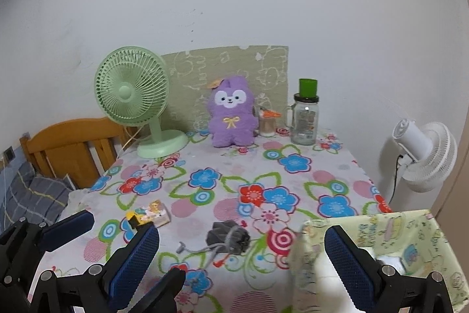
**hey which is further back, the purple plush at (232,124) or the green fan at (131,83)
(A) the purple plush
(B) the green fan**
A

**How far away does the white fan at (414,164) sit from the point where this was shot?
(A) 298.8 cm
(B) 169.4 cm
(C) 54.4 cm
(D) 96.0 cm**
C

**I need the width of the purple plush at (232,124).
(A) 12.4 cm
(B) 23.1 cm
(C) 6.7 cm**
A

